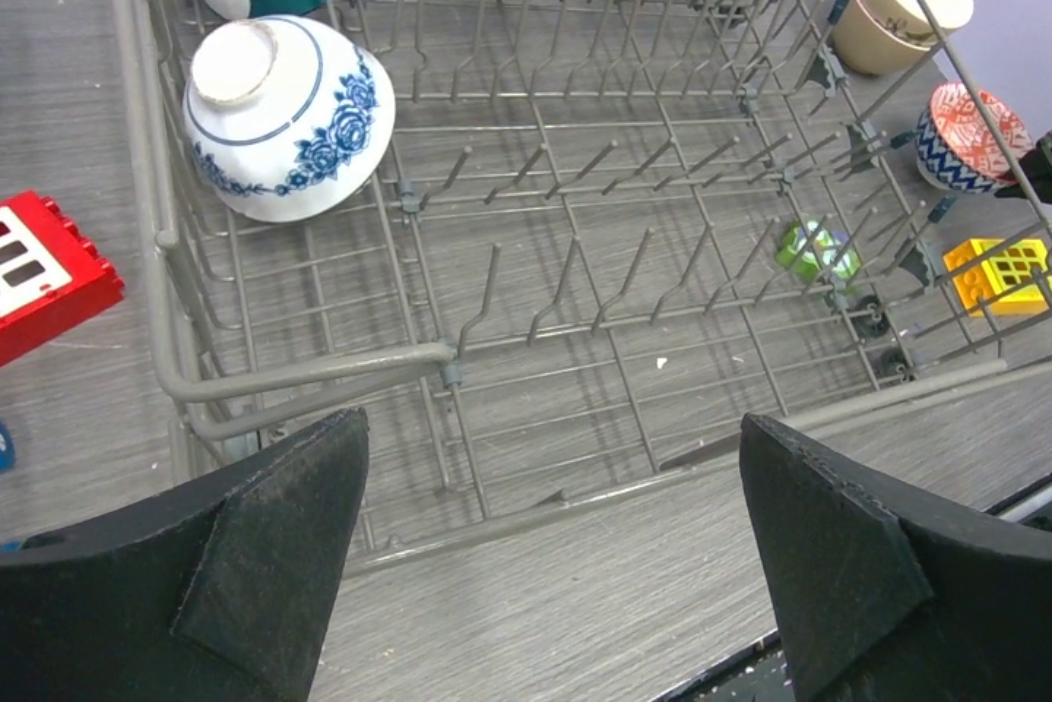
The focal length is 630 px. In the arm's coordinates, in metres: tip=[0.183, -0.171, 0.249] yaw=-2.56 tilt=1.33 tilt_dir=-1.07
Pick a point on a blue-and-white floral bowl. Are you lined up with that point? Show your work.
Blue-and-white floral bowl: at (290, 95)
Going straight down, the gripper lands at: (422, 562)
Offset right in the picture ≈ -0.099 m
Offset up in the picture ≈ 0.200 m
Picture right, in the arm's axes = (cos(yaw), sin(yaw)) = (cos(-2.56), sin(-2.56)) = (-0.836, -0.549)
Picture up, in the arm's axes = (-sin(yaw), cos(yaw)) = (0.549, -0.836)
Move = offset right × picture right + offset up × picture up = -0.099 × (-0.836, -0.549) + 0.200 × (0.549, -0.836) = (0.193, -0.113) m
New position = tip + move = (0.183, -0.171) + (0.193, -0.113) = (0.376, -0.284) m
Length of the move = √(0.193² + (-0.113)²) = 0.224 m
Lined up (within 0.02 m)? 0.224 ≥ 0.02, so no
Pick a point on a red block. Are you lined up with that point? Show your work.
Red block: at (31, 281)
Going straight down, the gripper lands at: (422, 562)
Offset right in the picture ≈ -0.213 m
Offset up in the picture ≈ 0.122 m
Picture right, in the arm's axes = (cos(yaw), sin(yaw)) = (cos(-2.56), sin(-2.56)) = (-0.836, -0.549)
Picture up, in the arm's axes = (-sin(yaw), cos(yaw)) = (0.549, -0.836)
Move = offset right × picture right + offset up × picture up = -0.213 × (-0.836, -0.549) + 0.122 × (0.549, -0.836) = (0.245, 0.015) m
New position = tip + move = (0.183, -0.171) + (0.245, 0.015) = (0.428, -0.156) m
Length of the move = √(0.245² + 0.015²) = 0.245 m
Lined up (within 0.02 m)? 0.245 ≥ 0.02, so no
